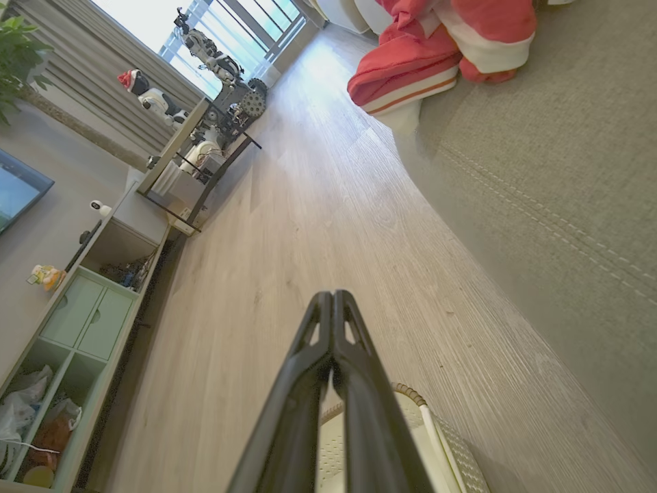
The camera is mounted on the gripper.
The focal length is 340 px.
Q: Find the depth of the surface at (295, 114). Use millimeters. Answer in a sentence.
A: The camera sees the surface at (295, 114) at a depth of 2112 mm.
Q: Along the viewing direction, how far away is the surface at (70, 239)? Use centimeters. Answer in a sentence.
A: From the viewpoint of this photo, the surface at (70, 239) is 214.0 cm away.
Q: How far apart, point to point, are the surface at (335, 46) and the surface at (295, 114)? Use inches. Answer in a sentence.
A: In the real scene, the surface at (335, 46) and the surface at (295, 114) are separated by 24.8 in, point to point.
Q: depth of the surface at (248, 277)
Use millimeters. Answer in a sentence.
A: Relative to the camera, the surface at (248, 277) sits at a depth of 1336 mm.
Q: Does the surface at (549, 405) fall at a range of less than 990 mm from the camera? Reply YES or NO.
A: YES.
